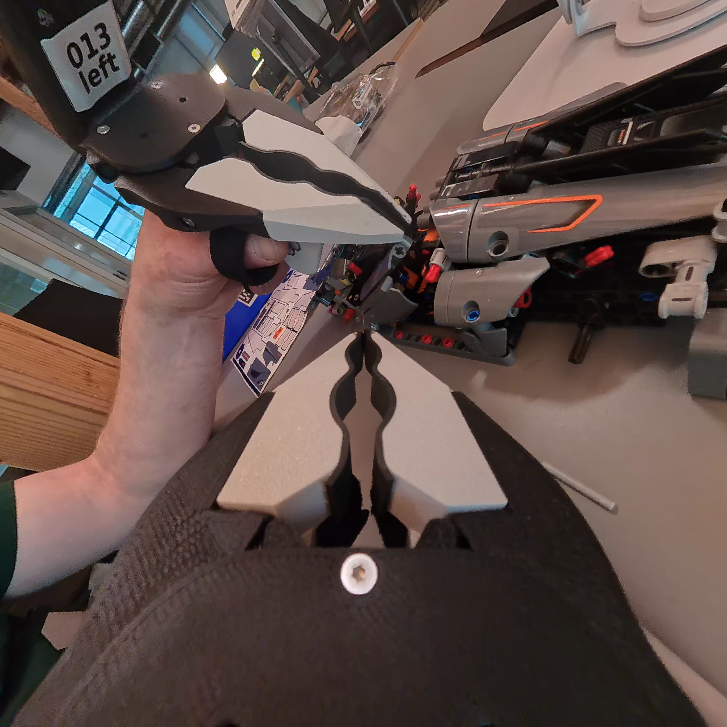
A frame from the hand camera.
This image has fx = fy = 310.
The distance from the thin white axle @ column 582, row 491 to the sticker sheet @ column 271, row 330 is 344 millimetres.
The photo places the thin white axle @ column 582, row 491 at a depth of 108 millimetres.
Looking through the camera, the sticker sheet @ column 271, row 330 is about 380 millimetres away.
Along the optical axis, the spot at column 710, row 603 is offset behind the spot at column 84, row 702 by 43 millimetres.
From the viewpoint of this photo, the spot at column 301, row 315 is 340 millimetres away.
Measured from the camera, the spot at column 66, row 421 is 515 millimetres away.
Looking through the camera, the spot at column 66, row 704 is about 40 millimetres away.
